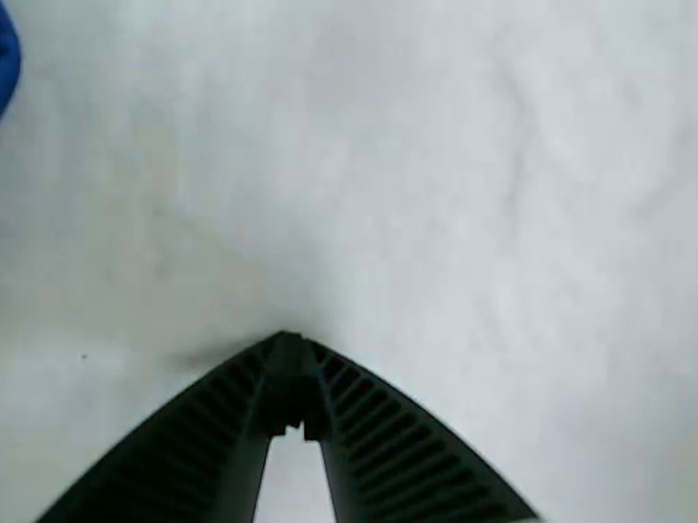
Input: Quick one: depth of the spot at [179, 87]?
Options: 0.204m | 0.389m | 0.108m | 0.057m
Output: 0.108m
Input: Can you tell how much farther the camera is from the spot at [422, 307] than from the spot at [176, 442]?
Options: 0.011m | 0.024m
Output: 0.024m
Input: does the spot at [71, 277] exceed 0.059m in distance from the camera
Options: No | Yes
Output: Yes
